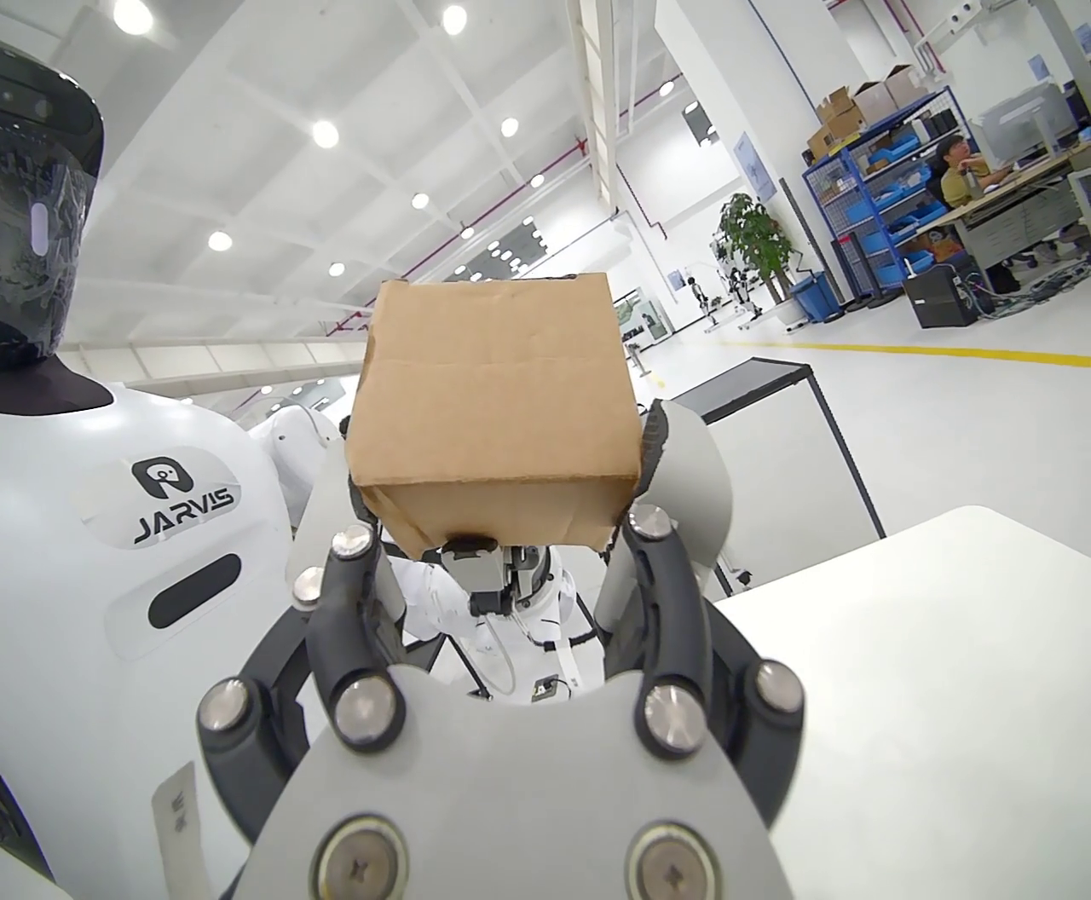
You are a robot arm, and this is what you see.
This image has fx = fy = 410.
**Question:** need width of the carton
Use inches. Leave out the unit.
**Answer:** 2.8

